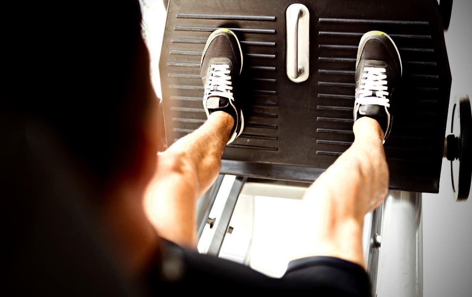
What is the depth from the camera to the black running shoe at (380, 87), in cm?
109.8
